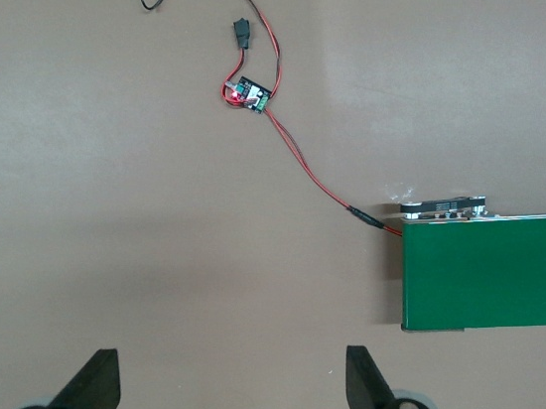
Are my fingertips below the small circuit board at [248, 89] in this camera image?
Yes
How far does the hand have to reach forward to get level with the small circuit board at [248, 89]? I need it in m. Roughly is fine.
About 0.40 meters
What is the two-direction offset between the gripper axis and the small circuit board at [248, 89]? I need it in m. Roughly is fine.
Left by 0.01 meters, then up by 0.20 meters
